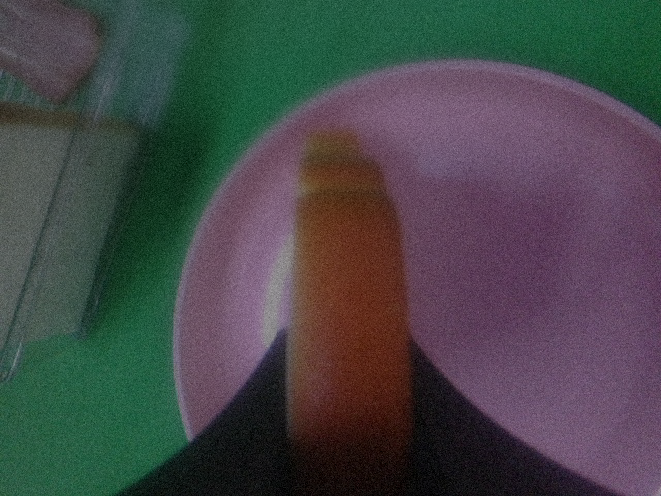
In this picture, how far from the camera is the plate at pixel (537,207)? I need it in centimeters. 18.8 centimeters
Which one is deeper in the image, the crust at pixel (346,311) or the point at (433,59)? The point at (433,59)
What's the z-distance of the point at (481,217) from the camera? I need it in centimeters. 19.6 centimeters
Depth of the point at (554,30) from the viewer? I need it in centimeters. 19.4 centimeters
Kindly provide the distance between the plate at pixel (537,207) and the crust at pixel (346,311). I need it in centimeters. 13.7 centimeters
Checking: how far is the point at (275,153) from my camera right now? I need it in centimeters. 20.4 centimeters
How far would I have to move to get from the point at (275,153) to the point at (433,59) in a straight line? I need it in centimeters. 7.4 centimeters
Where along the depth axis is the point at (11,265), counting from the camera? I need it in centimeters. 20.0 centimeters
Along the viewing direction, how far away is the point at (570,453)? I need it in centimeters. 18.6 centimeters
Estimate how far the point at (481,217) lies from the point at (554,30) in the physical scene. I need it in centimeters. 7.4 centimeters
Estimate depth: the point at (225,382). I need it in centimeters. 22.0 centimeters
